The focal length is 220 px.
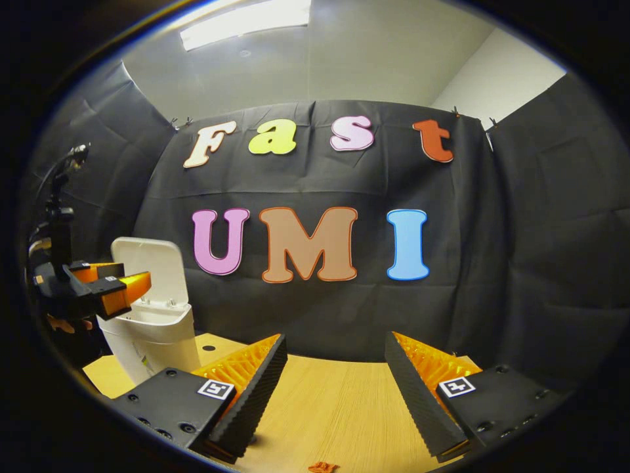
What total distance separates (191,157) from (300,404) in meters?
1.353

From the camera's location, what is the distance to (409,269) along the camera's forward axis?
2.371ft

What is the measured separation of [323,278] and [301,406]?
0.499 m

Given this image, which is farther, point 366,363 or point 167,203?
point 167,203

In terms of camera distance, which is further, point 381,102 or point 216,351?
point 381,102

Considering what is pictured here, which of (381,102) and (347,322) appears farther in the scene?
(381,102)

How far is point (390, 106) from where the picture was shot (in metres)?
1.015

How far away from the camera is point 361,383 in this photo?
1.593 feet

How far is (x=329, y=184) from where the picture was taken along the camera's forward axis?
828 mm

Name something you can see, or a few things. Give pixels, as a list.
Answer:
- bin [155,335]

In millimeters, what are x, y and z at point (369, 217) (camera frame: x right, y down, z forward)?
(200, -82, 782)

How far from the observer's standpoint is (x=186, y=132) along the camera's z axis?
1119 millimetres

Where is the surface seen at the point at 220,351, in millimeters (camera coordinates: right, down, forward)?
(-379, 489, 669)

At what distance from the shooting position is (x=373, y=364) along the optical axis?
0.607 m

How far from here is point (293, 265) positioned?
0.783 m

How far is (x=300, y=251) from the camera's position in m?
0.784

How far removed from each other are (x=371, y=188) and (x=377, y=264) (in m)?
0.332

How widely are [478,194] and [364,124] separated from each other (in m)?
0.668
